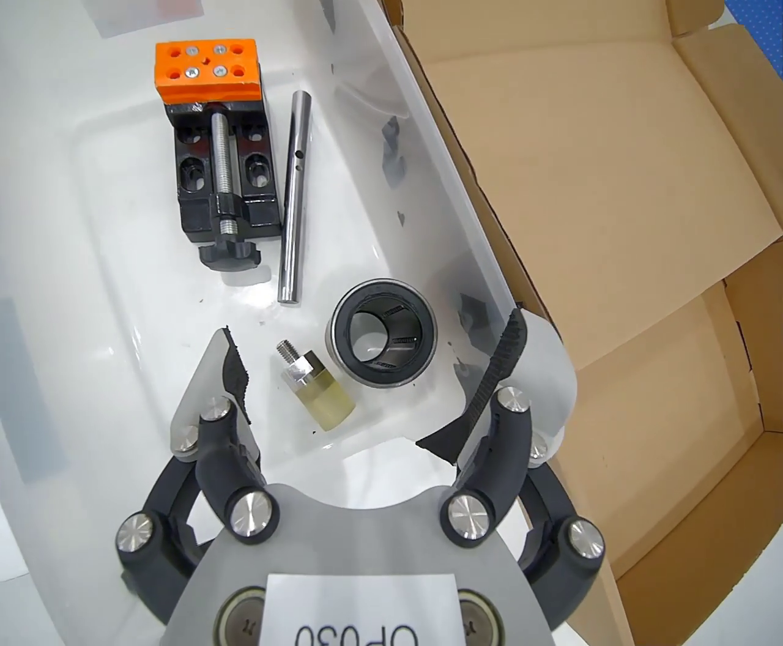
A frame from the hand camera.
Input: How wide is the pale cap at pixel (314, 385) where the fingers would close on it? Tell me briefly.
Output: 2.3 cm wide.
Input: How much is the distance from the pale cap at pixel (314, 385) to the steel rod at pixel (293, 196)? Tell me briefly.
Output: Around 12.4 cm.
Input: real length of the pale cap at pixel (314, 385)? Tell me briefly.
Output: It measures roughly 6.0 cm.
